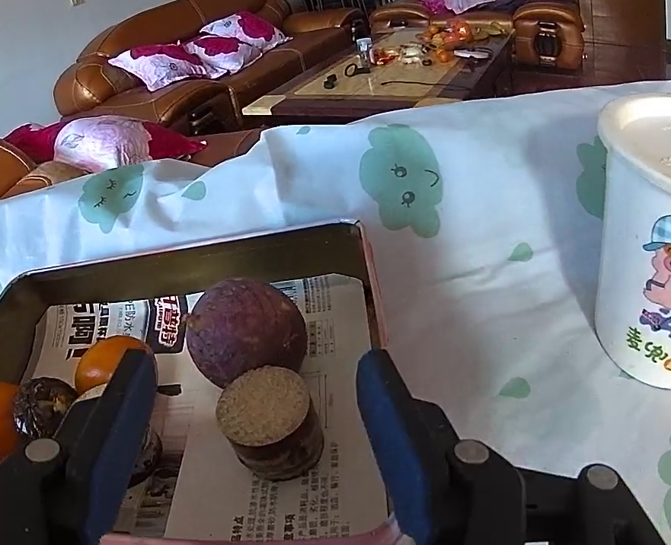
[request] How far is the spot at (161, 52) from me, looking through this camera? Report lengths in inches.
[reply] 84.2
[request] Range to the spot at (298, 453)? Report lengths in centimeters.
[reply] 15.5
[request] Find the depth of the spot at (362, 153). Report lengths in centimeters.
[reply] 25.0
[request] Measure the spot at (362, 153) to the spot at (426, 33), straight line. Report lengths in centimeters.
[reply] 196.2
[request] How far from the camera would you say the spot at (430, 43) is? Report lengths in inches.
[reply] 71.7
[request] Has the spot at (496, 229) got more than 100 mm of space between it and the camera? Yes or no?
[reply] Yes
